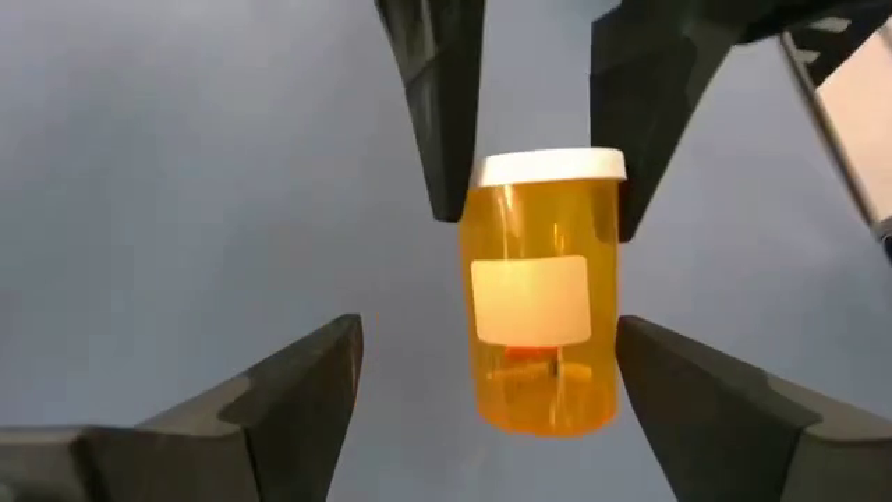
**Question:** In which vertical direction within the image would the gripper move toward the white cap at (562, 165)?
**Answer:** up

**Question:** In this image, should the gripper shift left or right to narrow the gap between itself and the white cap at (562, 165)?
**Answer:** right

